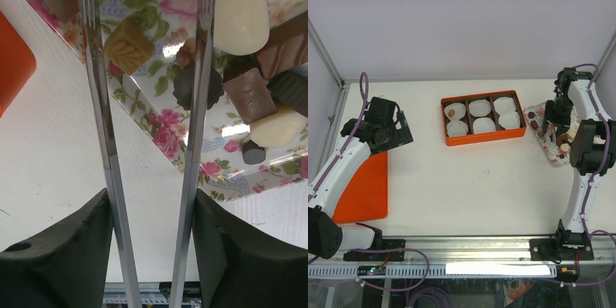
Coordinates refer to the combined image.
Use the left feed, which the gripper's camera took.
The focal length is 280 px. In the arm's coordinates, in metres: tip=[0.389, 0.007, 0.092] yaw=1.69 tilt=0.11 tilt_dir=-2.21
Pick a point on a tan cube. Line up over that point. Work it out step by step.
Tan cube: pixel (128, 45)
Where the gripper would land: (161, 111)
Gap right in the image ≈ -0.018 m
Gap up in the image ≈ 0.054 m
Image right, in the arm's axes = (cos(yaw), sin(yaw)) = (cos(1.69), sin(1.69)) = (-0.119, 0.993)
Image up, in the arm's axes = (-sin(yaw), cos(yaw)) = (-0.993, -0.119)
Move = gap right · image right + gap up · image up = -0.018 · (-0.119, 0.993) + 0.054 · (-0.993, -0.119) = (-0.051, -0.024) m
New position = tip + move = (0.389, 0.007) + (-0.051, -0.024) = (0.338, -0.017) m
Distance to move = √((-0.051)² + (-0.024)²) = 0.056 m
Lined up before the move (within 0.02 m)? 0.056 ≥ 0.02, so no
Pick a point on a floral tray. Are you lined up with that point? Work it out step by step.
Floral tray: pixel (158, 122)
Where the gripper would land: (161, 111)
Gap right in the image ≈ -0.002 m
Gap up in the image ≈ -0.007 m
Image right, in the arm's axes = (cos(yaw), sin(yaw)) = (cos(1.69), sin(1.69)) = (-0.119, 0.993)
Image up, in the arm's axes = (-sin(yaw), cos(yaw)) = (-0.993, -0.119)
Move = gap right · image right + gap up · image up = -0.002 · (-0.119, 0.993) + (-0.007) · (-0.993, -0.119) = (0.007, -0.001) m
New position = tip + move = (0.389, 0.007) + (0.007, -0.001) = (0.396, 0.006) m
Distance to move = √(0.007² + (-0.001)²) = 0.007 m
Lined up (within 0.02 m)? 0.007 < 0.02, so yes
